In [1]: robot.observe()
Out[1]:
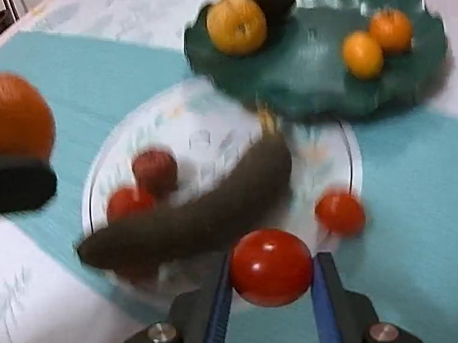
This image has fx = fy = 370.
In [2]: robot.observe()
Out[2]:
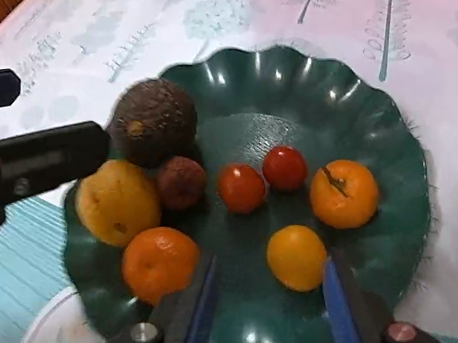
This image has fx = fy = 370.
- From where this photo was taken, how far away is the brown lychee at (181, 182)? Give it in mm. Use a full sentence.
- The camera's distance to the brown lychee at (181, 182) comes out to 215 mm.
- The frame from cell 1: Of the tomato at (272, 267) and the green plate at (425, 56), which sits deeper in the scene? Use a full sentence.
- Between the tomato at (272, 267) and the green plate at (425, 56), the object deeper in the scene is the green plate.
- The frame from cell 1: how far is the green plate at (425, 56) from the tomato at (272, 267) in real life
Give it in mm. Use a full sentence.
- The distance separating the tomato at (272, 267) and the green plate at (425, 56) is roughly 248 mm.
